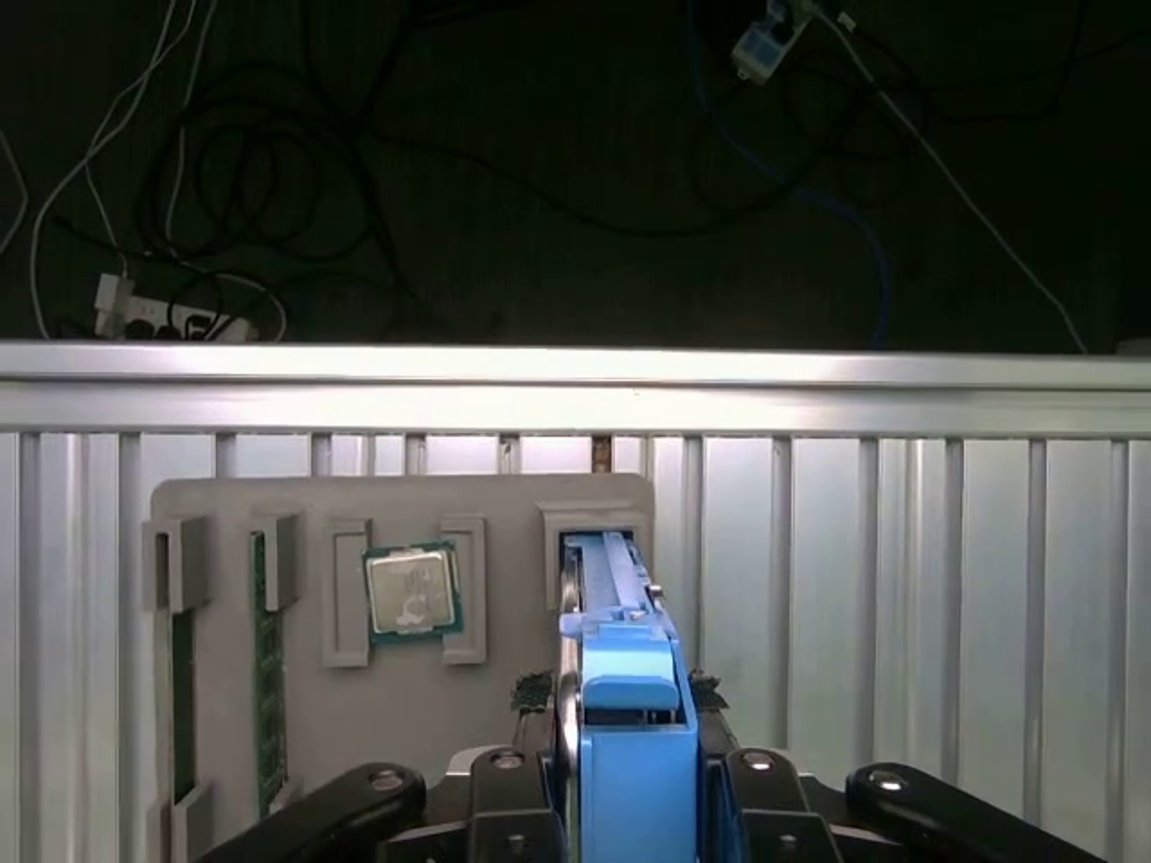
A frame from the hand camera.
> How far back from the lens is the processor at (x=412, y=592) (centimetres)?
28.4
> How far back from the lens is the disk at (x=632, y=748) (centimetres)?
12.4
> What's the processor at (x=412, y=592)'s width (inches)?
1.4
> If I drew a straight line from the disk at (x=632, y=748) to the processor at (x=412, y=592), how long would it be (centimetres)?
17.7
